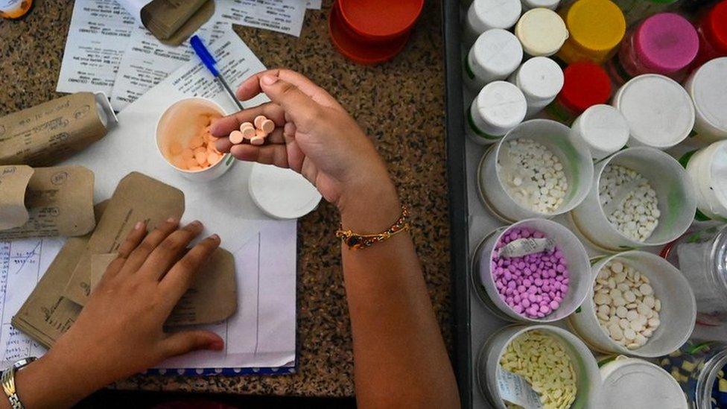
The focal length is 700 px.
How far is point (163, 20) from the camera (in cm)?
58.9
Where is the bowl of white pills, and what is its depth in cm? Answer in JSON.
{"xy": [637, 307], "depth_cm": 55.6}
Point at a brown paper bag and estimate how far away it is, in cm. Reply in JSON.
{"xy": [199, 293], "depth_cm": 55.4}
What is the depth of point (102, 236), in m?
0.557
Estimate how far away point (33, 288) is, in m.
0.549
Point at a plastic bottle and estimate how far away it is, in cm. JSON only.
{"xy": [656, 48], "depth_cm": 56.8}
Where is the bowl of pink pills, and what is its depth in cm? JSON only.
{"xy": [532, 272], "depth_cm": 54.9}
